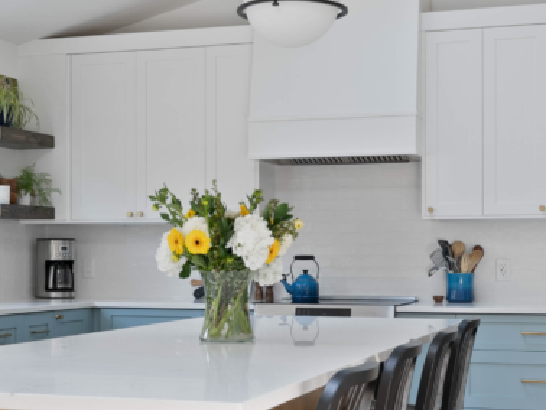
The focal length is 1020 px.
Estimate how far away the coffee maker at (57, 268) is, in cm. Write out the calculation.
Endpoints: (54, 238), (54, 298)
Real size ≈ 38.1 cm
Size in pixels = 298 - 238 = 60 px
Depth = focal length × real size / size in pixels = 1020 × 38.1 / 60 = 647.7 cm
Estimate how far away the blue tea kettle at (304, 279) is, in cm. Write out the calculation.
Endpoints: (300, 254), (300, 303)
Real size ≈ 27.7 cm
Size in pixels = 303 - 254 = 49 px
Depth = focal length × real size / size in pixels = 1020 × 27.7 / 49 = 576.6 cm
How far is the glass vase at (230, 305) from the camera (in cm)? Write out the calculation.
Endpoints: (227, 270), (227, 341)
Real size ≈ 22.1 cm
Size in pixels = 341 - 270 = 71 px
Depth = focal length × real size / size in pixels = 1020 × 22.1 / 71 = 317.5 cm
